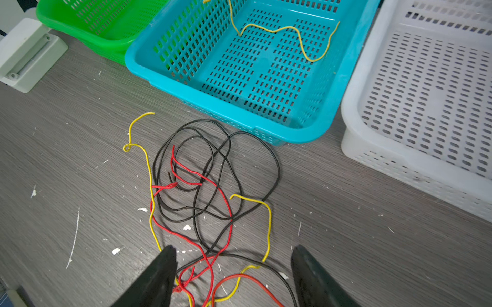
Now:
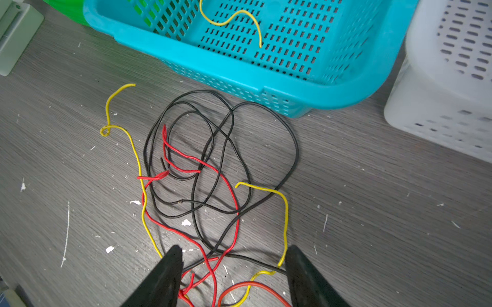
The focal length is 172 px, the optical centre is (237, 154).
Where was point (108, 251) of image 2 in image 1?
[114, 252]
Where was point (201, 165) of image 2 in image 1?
[202, 179]
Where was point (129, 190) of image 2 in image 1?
[138, 198]
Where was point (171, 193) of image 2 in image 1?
[175, 202]
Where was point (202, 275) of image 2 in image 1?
[198, 272]
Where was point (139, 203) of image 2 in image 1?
[146, 210]
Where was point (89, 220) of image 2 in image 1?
[98, 224]
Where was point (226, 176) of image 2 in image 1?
[222, 189]
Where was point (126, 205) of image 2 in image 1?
[134, 211]
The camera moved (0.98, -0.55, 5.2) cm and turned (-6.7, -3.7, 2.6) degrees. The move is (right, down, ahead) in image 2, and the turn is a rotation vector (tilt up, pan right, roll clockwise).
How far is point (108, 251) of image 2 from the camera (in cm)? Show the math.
Match in image 1: (114, 252)
Lens distortion: small, but non-square pixels can throw off triangulation
Depth by eye ~ 21.3 cm
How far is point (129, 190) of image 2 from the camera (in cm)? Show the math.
Match in image 1: (138, 198)
Lens distortion: small
Without the rotation = (138, 198) rotated by (6.7, 3.7, -2.6) degrees = (156, 180)
Shift in x = 156 - 129 = 27 px
Pixels from centre = 156 - 237 = -81 px
Depth = (focal length * move right - pixels from centre * move ahead) / shift = (172 * 0.98 - (-81) * 5.2) / 27 = (168.56 - (-421.2)) / 27 = 589.76 / 27 = 21.8 cm
